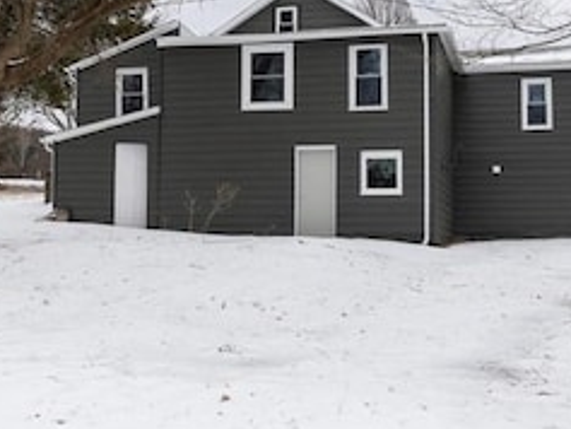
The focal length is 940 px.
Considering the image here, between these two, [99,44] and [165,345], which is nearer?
[165,345]

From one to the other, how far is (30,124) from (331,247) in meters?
27.9

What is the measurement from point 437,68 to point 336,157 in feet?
9.99

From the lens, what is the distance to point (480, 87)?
947 inches

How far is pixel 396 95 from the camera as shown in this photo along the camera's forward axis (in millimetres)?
20828

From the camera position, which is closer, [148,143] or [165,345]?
[165,345]

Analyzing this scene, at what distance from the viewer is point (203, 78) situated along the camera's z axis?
21.7 meters

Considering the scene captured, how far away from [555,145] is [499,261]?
6.11 meters

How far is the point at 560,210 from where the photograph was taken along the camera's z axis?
23.3m

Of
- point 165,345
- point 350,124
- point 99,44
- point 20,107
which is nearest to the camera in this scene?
point 165,345

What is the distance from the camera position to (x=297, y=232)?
69.7 feet

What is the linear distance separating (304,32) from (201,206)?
4638mm

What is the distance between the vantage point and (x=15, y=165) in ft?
164

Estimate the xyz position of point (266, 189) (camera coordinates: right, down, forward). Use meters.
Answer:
(-0.46, -0.59, 21.25)

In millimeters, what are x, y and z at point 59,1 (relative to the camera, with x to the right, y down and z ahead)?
(-6469, -6094, 26129)

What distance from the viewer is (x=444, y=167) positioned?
2221 centimetres

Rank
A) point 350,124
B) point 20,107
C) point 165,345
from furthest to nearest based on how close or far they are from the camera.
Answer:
point 20,107 → point 350,124 → point 165,345

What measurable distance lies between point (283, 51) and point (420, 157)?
398 cm

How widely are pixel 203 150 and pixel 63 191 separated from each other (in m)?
3.75

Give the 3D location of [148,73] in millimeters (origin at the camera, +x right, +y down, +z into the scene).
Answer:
(-3477, -3565, 23323)

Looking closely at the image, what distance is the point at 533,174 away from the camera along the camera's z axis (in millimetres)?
23578

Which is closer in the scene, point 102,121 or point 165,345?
point 165,345

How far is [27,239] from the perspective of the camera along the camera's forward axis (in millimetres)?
15723
